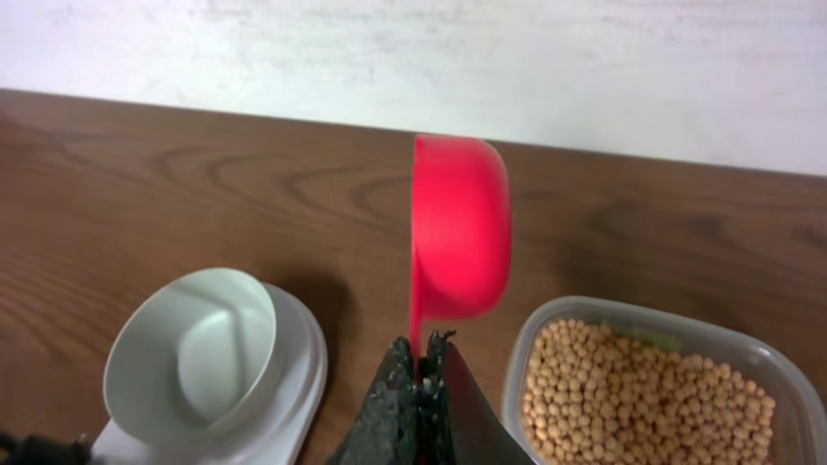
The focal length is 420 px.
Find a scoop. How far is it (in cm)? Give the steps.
Pixel: (460, 207)
Edges: (459, 319), (462, 139)
Apparent size = √((462 − 459)² + (319 − 139)²) = 180 px
Actual size ≈ 4.6 cm
Depth = focal length × actual size / apparent size = 420 × 4.6 / 180 = 10.7 cm
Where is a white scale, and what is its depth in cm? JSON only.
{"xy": [262, 443], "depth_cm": 29.0}
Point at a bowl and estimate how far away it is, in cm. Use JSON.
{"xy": [190, 363], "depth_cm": 32.3}
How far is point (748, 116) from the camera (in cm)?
36.9
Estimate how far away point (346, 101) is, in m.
0.500
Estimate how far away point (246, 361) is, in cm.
31.8
